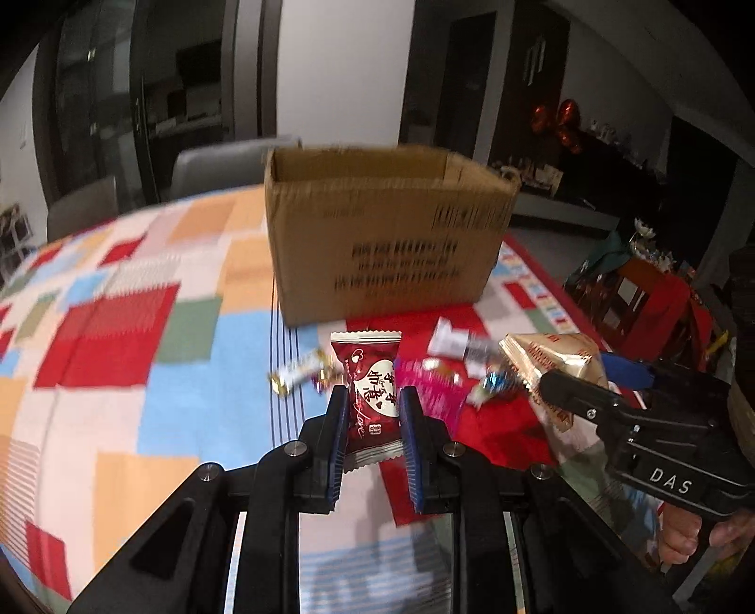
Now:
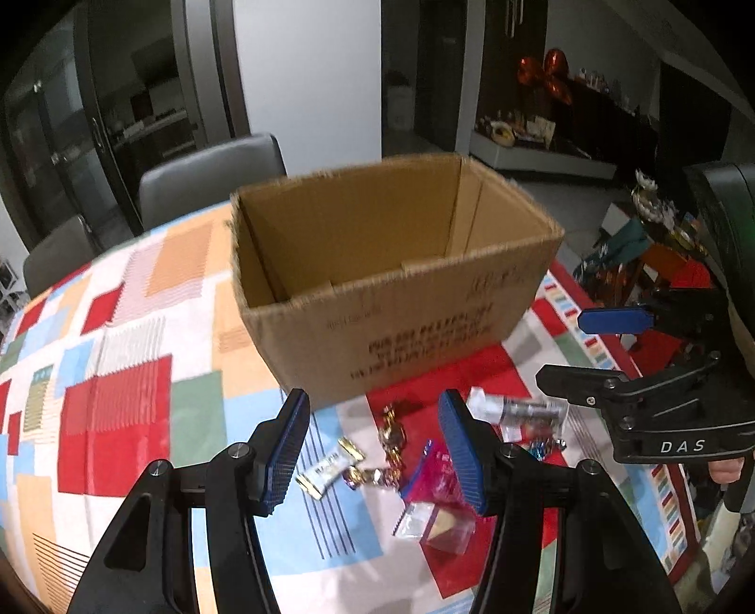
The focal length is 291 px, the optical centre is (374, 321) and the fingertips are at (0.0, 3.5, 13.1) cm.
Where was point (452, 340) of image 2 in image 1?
[423, 275]
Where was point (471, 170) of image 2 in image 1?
[454, 164]
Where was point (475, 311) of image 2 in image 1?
[441, 244]
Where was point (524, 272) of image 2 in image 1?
[482, 219]
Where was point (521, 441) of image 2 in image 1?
[486, 375]
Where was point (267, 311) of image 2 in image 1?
[289, 187]
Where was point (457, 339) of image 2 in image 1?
[428, 275]
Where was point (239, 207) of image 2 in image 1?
[274, 157]
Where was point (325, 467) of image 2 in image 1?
[296, 366]
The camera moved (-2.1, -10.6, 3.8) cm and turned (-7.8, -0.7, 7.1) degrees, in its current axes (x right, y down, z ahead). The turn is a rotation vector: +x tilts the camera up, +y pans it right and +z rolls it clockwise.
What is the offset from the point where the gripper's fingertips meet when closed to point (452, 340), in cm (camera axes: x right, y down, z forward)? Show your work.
Match in image 1: (423, 275)
Lens distortion: small
Without the rotation = (423, 275) rotated by (7.8, 0.7, -7.1) degrees = (420, 227)
Parallax in y = 227 - 340 = -113 px
Pixels from centre = 227 - 321 = -94 px
Depth = (focal length * move down - pixels from centre * move ahead) / parallax = (291 * (-10.6) - (-94) * 3.8) / (-113) = (-3084.6 - (-357.2)) / (-113) = -2727.4 / (-113) = 24.1 cm
Right of the camera: about 6.7 cm
Down from the camera: about 1.7 cm
From the fingertips = (right, down, depth) - fingertips = (6.7, 1.7, 24.1) - (0.0, 3.5, 13.1) = (6.7, -1.8, 11.0) cm
If I closed now, would that point be between the fingertips? no
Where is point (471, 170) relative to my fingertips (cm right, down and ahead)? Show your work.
Match in image 1: (454, 164)
Lens distortion: too large to triangulate
Estimated depth: about 25.6 cm
Right of the camera: about 10.0 cm
Down from the camera: about -15.4 cm
From the fingertips = (right, down, depth) - fingertips = (10.0, -15.4, 25.6) - (0.0, 3.5, 13.1) = (10.0, -18.9, 12.5) cm
If I closed now, would that point be between the fingertips? no
